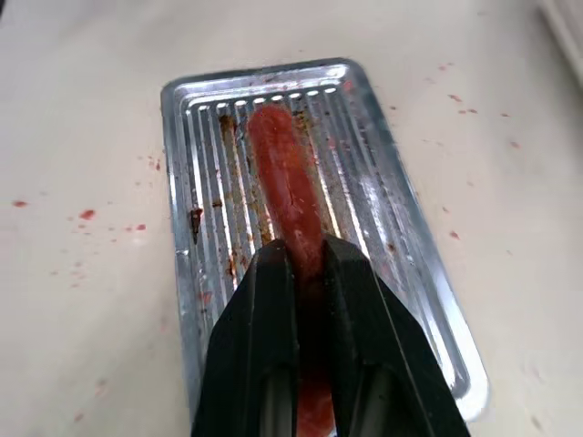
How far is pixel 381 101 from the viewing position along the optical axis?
0.839 ft

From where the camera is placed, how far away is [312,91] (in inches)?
9.42

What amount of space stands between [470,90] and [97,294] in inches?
11.26

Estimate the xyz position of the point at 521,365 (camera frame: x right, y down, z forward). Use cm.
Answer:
(12.2, 7.6, 18.3)

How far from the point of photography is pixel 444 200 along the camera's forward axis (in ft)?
0.735

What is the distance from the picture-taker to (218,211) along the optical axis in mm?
200

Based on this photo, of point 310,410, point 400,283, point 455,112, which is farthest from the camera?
point 455,112

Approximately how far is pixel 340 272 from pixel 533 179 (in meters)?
0.220

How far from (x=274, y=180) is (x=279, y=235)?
0.047 feet

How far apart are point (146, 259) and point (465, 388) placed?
185 millimetres

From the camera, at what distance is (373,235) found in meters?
0.200

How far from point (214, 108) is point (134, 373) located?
16.1 cm

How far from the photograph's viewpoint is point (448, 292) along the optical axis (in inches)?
7.50

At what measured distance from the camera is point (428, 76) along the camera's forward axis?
26.8 centimetres

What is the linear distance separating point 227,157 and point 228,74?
0.060 metres

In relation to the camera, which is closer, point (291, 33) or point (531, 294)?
point (531, 294)

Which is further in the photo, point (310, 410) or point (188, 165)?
point (188, 165)

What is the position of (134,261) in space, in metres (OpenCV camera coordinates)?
(-0.089, 0.026, 0.213)

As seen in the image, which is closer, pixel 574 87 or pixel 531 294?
pixel 531 294

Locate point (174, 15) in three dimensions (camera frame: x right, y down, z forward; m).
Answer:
(-0.088, -0.162, 0.284)

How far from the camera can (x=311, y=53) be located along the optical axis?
0.922 ft

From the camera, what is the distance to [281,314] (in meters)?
0.064

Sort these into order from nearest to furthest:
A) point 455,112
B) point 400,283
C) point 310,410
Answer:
point 310,410, point 400,283, point 455,112
